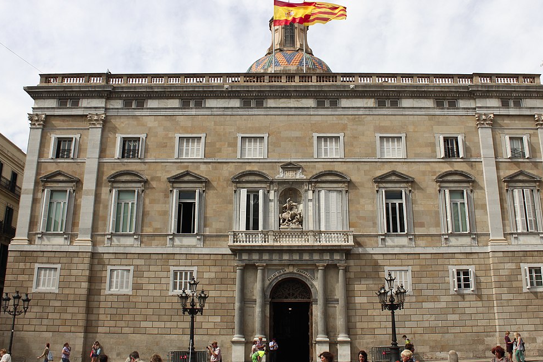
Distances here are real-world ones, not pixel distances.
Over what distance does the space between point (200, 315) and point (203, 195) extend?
689cm

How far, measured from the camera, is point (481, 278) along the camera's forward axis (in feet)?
102

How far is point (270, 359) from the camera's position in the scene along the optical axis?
95.5ft

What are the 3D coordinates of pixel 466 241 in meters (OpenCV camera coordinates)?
(11.32, 3.48, 31.53)

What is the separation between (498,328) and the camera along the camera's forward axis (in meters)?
29.9

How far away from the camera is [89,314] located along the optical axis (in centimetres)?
3101

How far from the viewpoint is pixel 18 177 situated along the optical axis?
49.7 metres

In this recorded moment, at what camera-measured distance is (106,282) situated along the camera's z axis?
31406 mm

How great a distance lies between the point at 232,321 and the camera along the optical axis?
1202 inches

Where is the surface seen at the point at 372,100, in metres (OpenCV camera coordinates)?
(6.37, -5.08, 34.24)

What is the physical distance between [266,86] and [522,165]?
16323 millimetres

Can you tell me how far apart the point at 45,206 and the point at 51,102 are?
6.75 m

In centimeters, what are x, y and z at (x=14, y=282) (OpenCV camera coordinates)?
(-1441, 567, 3125)

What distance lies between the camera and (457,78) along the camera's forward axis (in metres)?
34.5

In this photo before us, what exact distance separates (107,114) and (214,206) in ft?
29.9

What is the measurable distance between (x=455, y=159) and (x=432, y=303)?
8.69 meters

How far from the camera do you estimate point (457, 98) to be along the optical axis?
34.1 meters

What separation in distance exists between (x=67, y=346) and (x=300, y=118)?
59.7ft
